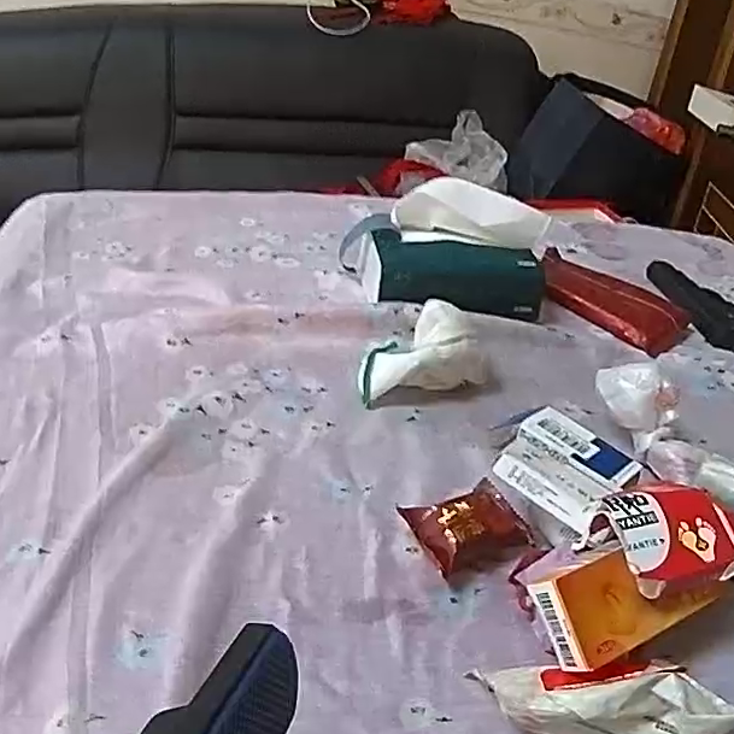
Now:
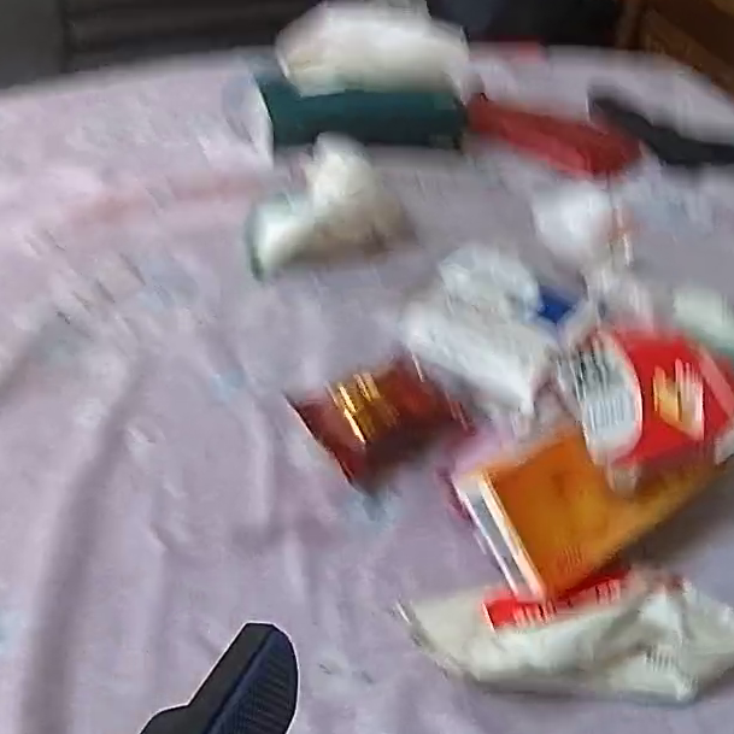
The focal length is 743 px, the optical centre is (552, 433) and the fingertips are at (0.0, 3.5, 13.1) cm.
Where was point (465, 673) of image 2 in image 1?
[524, 717]
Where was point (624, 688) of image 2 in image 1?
out of view
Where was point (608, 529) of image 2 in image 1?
[637, 629]
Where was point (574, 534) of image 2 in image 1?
[611, 628]
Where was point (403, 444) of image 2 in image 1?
[484, 555]
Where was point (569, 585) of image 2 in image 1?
[604, 665]
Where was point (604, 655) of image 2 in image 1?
[625, 717]
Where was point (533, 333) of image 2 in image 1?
[591, 478]
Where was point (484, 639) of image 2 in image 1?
[538, 695]
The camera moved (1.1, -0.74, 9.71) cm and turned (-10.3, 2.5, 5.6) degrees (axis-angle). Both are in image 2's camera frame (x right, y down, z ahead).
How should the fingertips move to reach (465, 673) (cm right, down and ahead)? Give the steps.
Same point in image 1: (524, 717)
Lens distortion: too large to triangulate
Depth by eye: about 24.1 cm
Right of the camera: about -2.9 cm
Down from the camera: about 8.1 cm
From the fingertips = (right, down, depth) - fingertips = (-2.9, 8.1, 24.1) - (0.0, 3.5, 13.1) = (-2.9, 4.6, 11.0) cm
Is that point where the fingertips would close? no
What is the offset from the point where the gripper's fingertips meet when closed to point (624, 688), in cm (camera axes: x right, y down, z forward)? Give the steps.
Same point in image 1: out of view, so can't triangulate
Depth by eye: about 25.5 cm
Right of the camera: about 2.6 cm
Down from the camera: about 9.2 cm
From the fingertips = (right, down, depth) - fingertips = (2.6, 9.2, 25.5) - (0.0, 3.5, 13.1) = (2.6, 5.7, 12.4) cm
Is that point where the fingertips would close? no
